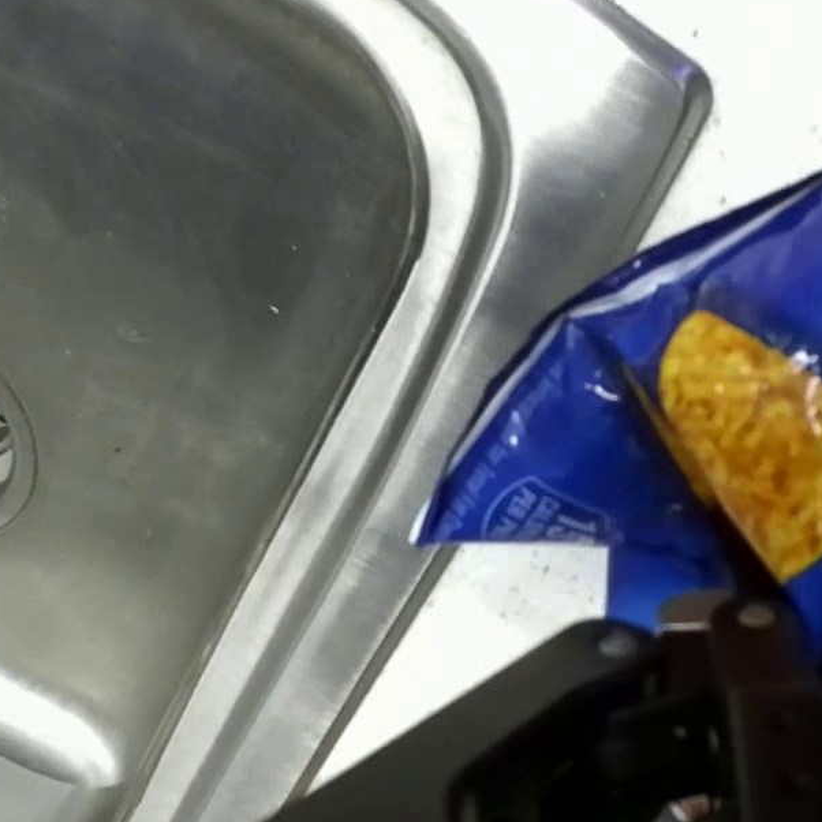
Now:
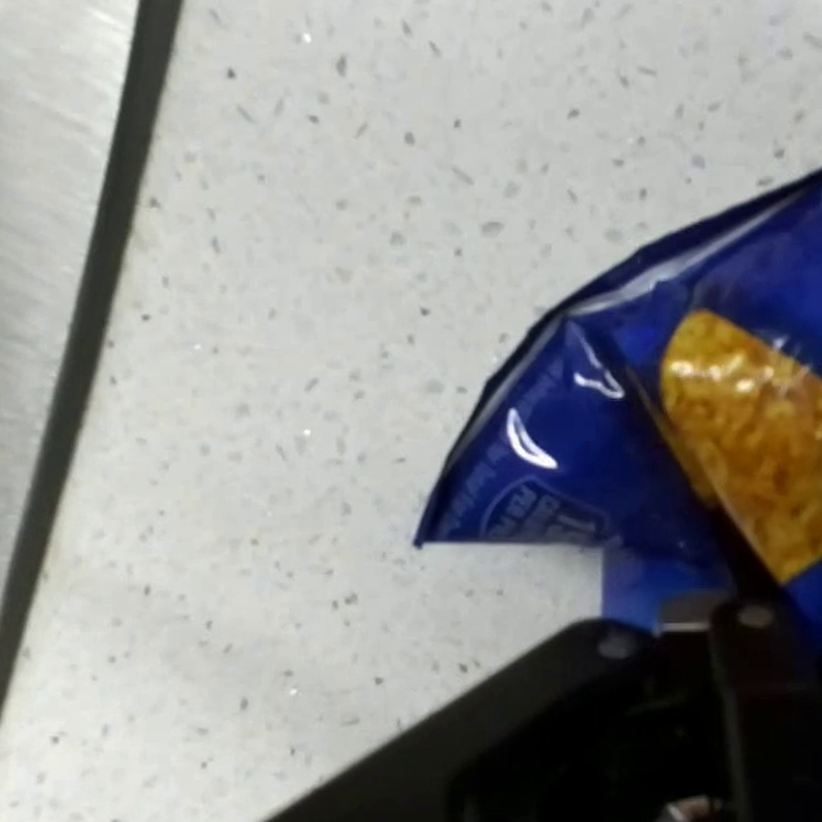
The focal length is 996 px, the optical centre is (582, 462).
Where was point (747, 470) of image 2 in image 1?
moved
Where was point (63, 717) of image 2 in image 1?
[450, 652]
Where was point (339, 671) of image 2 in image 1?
hidden
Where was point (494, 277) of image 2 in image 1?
out of view
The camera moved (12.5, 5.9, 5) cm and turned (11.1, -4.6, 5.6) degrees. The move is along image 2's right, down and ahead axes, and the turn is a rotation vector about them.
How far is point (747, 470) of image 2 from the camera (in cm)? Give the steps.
Match in image 1: it moved, so can't triangulate
Depth by eye ≈ 13.4 cm
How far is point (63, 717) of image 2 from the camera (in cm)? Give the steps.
Match in image 1: (450, 652)
Lens distortion: small
Without the rotation = (450, 652) rotated by (-11.1, 4.6, -5.6) degrees = (555, 869)
Disparity in x = 555 - 63 = 492 px
Pixels from centre = 555 - 582 = -27 px
Depth = (focal length · move right - pixels from centre · move ahead) / disparity = (996 · 12.5 - (-27) · 5) / 492 = (12450 - (-135)) / 492 = 12585 / 492 = 25.6 cm
